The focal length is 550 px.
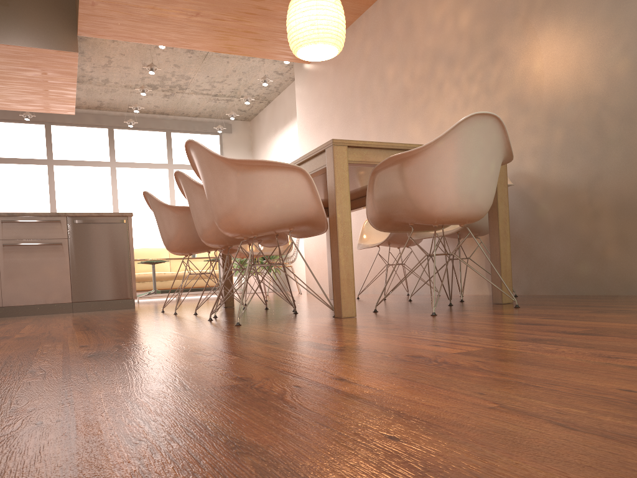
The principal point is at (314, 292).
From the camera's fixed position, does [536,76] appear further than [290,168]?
Yes

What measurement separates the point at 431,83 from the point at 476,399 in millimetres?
4265

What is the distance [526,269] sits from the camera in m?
3.73

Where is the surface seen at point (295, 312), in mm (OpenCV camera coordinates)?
(-107, 113, 3045)

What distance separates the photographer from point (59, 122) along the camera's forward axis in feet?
31.2

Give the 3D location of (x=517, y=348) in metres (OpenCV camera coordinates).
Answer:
(0.46, 0.13, 1.26)

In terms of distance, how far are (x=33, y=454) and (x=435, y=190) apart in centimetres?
209

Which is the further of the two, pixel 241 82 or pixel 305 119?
pixel 241 82

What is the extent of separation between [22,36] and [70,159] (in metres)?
4.44

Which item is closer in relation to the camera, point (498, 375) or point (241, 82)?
point (498, 375)

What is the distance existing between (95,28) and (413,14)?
3133 millimetres

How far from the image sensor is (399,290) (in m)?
5.16

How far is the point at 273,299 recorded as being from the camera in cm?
557

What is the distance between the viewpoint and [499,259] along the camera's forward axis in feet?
9.46

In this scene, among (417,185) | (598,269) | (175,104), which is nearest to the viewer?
(417,185)

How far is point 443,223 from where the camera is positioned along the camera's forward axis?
2552mm

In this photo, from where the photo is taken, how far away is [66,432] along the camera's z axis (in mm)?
726

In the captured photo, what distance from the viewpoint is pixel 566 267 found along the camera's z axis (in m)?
3.43

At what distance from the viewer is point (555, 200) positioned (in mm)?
3481

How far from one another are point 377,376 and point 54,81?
21.9 ft

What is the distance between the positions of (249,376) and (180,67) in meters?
8.02

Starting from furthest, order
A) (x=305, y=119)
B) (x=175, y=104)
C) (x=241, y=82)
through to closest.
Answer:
(x=175, y=104) → (x=241, y=82) → (x=305, y=119)

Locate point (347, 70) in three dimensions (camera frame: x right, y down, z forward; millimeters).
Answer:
(350, -2346, 5812)
